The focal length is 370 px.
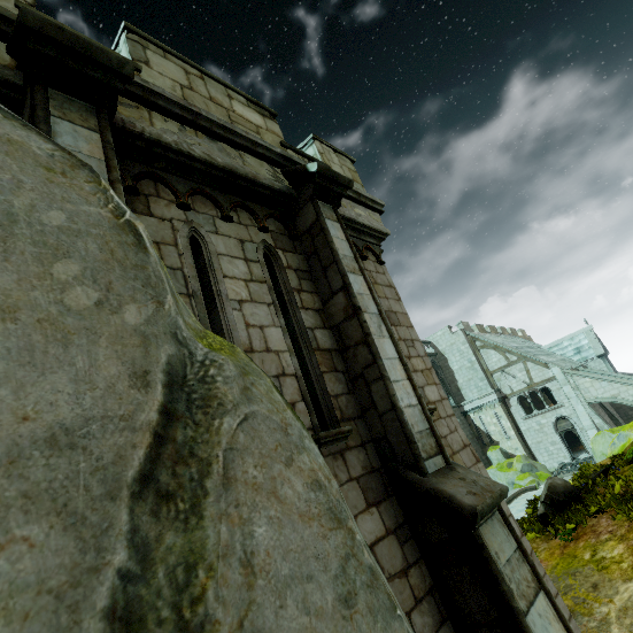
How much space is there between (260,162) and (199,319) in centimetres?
287

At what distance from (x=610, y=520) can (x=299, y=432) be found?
12.7 metres

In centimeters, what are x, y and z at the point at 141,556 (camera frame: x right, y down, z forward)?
(-43, 60, 91)

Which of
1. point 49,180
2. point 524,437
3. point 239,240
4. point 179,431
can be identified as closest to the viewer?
point 179,431

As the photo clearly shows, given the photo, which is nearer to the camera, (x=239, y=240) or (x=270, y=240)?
(x=239, y=240)

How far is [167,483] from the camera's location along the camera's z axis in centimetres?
104

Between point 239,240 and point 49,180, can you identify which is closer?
point 49,180

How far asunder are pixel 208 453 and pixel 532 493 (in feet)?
84.4

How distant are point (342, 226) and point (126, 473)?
4.84 m

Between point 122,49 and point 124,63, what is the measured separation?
6.49 ft

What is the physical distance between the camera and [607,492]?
33.8 feet

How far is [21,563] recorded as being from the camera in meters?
0.75

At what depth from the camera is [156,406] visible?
1113 millimetres

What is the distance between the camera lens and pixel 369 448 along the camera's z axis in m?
4.08

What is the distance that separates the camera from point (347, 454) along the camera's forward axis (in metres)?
3.82

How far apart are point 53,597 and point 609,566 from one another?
12.1 m

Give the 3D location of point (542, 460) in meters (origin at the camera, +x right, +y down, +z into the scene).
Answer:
(18.50, 11.73, 28.73)

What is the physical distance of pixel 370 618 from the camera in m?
1.11

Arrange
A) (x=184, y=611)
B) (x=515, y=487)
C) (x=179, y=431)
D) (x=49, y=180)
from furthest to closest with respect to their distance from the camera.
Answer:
(x=515, y=487), (x=49, y=180), (x=179, y=431), (x=184, y=611)

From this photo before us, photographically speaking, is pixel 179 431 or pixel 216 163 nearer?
pixel 179 431

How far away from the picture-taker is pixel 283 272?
4.70m

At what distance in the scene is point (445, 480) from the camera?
3.69 meters

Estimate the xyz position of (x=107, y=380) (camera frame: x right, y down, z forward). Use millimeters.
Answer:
(-583, 182, 1052)
